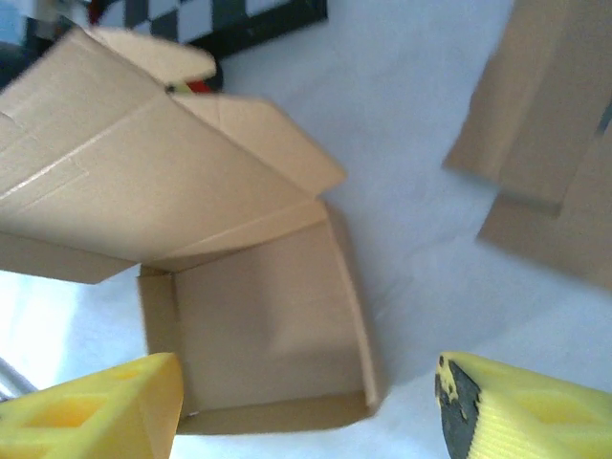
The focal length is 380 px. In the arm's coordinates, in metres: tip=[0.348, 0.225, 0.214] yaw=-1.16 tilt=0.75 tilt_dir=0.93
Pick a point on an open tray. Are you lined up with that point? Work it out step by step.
Open tray: pixel (259, 326)
Going straight down, the gripper lands at: (421, 321)
Error right in the picture: about -0.140 m
Error up in the picture: about -0.008 m
Picture right, in the arm's axes = (cos(yaw), sin(yaw)) = (cos(-1.16), sin(-1.16)) = (0.399, -0.917)
Picture up, in the arm's axes = (-sin(yaw), cos(yaw)) = (0.917, 0.399)
Move = error right * picture right + error up * picture up = -0.140 * (0.399, -0.917) + (-0.008) * (0.917, 0.399) = (-0.063, 0.125) m
Goal = tip + move = (0.348, 0.225) + (-0.063, 0.125) = (0.285, 0.350) m
Length of the move = sqrt((-0.063)^2 + 0.125^2) = 0.140 m
Lined up (within 0.02 m)? 0.140 >= 0.02, so no
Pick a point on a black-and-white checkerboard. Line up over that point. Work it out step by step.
Black-and-white checkerboard: pixel (240, 14)
Going straight down, the gripper lands at: (421, 321)
Error right in the picture: about -0.127 m
Error up in the picture: about 0.258 m
Picture right, in the arm's axes = (cos(yaw), sin(yaw)) = (cos(-1.16), sin(-1.16)) = (0.399, -0.917)
Picture up, in the arm's axes = (-sin(yaw), cos(yaw)) = (0.917, 0.399)
Move = error right * picture right + error up * picture up = -0.127 * (0.399, -0.917) + 0.258 * (0.917, 0.399) = (0.186, 0.219) m
Goal = tip + move = (0.348, 0.225) + (0.186, 0.219) = (0.534, 0.444) m
Length of the move = sqrt(0.186^2 + 0.219^2) = 0.287 m
Lined up before moving (within 0.02 m)? 0.287 >= 0.02, so no
